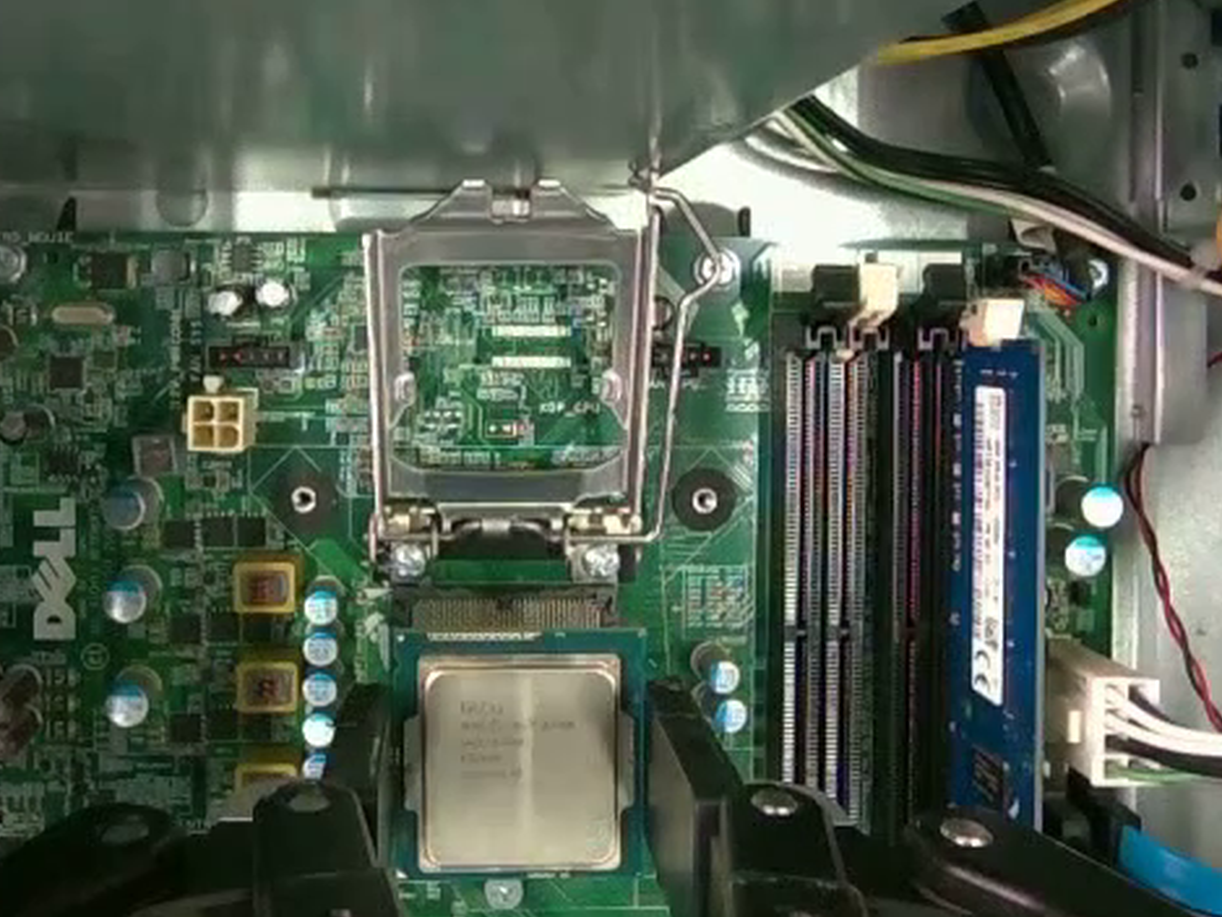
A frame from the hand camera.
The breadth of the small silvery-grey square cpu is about twenty-eight millimetres.
